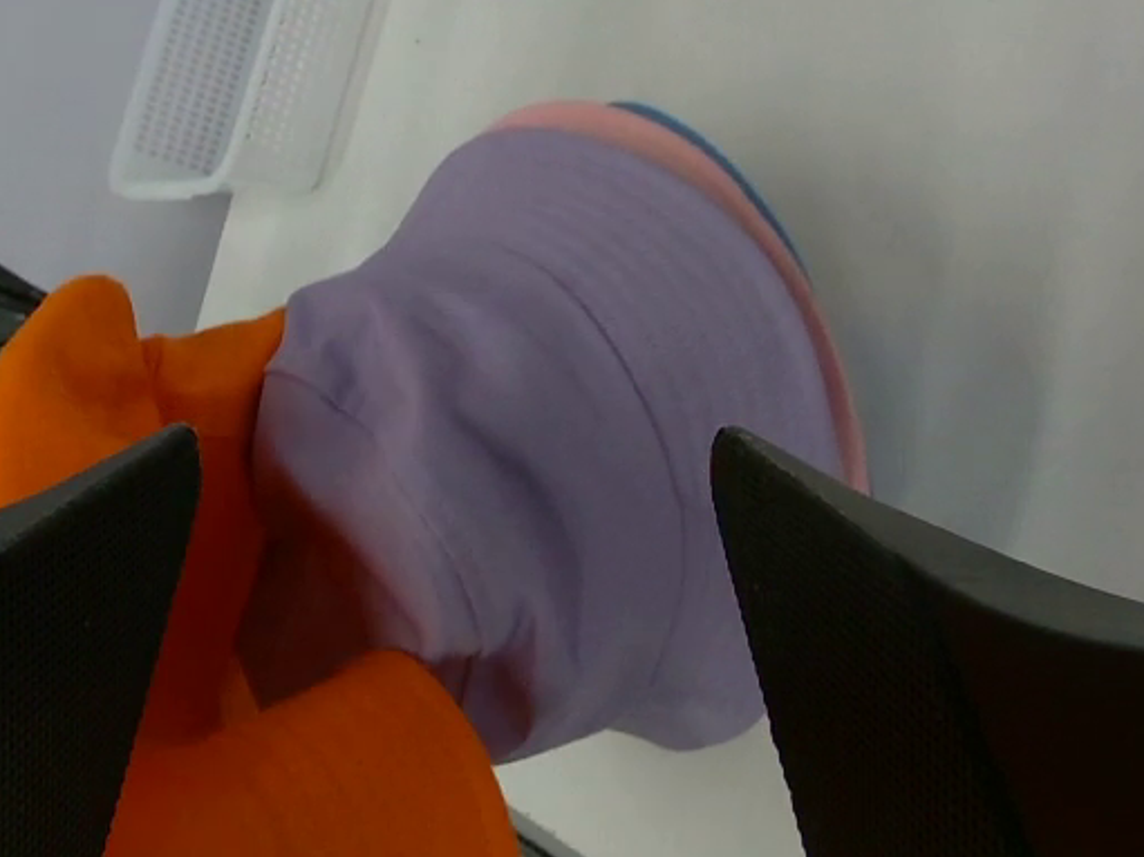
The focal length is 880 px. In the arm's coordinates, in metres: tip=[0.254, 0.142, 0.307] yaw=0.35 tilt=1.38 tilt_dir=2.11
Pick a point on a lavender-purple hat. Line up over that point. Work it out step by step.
Lavender-purple hat: pixel (495, 401)
Going straight down, the gripper lands at: (993, 584)
Offset right in the image ≈ -0.058 m
Offset up in the image ≈ 0.037 m
Image right, in the arm's axes = (cos(yaw), sin(yaw)) = (cos(0.35), sin(0.35)) = (0.939, 0.343)
Image up, in the arm's axes = (-sin(yaw), cos(yaw)) = (-0.343, 0.939)
Move = offset right × image right + offset up × image up = -0.058 × (0.939, 0.343) + 0.037 × (-0.343, 0.939) = (-0.067, 0.015) m
Goal = tip + move = (0.254, 0.142) + (-0.067, 0.015) = (0.187, 0.157) m
Length of the move = √((-0.067)² + 0.015²) = 0.069 m
Lined up already (within 0.02 m)? 0.069 ≥ 0.02, so no
